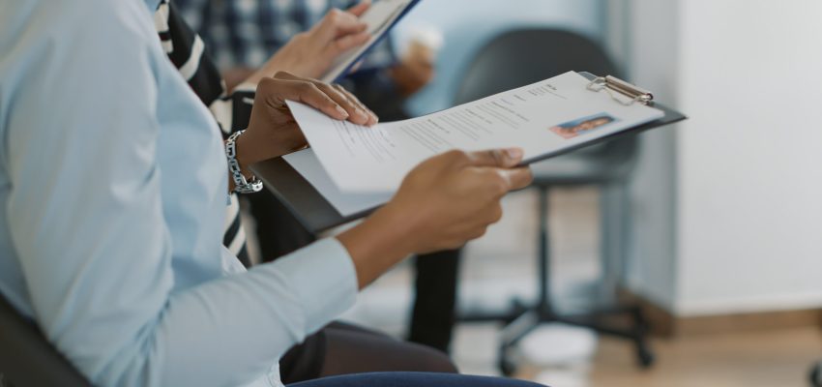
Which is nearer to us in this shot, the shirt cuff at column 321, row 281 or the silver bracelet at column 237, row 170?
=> The shirt cuff.
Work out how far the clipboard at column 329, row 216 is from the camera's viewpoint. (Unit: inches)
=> Roughly 35 inches.
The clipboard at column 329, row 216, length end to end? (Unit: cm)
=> Roughly 30 centimetres.
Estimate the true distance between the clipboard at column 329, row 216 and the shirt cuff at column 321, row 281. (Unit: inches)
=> Roughly 2 inches.
